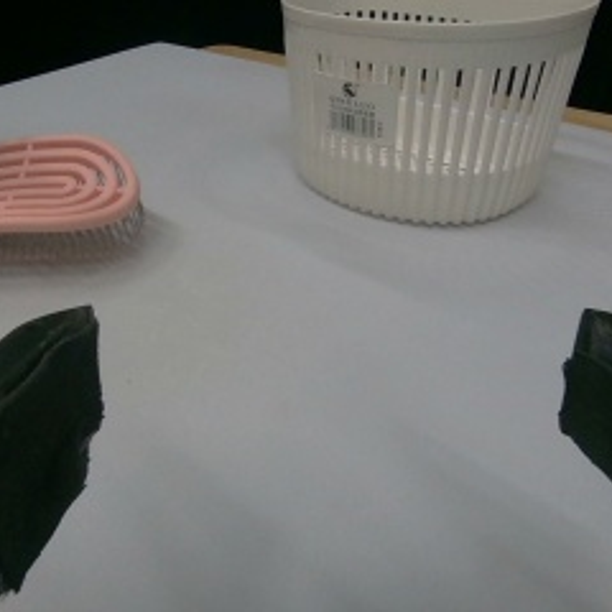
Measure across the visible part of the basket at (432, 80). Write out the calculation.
Actual span ≈ 13.5 cm
Edge pixels: (294, 112), (559, 112)
Apparent span = 559 - 294 = 265 px
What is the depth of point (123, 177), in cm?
27.9
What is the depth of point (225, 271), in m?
0.274
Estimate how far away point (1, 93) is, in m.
0.538
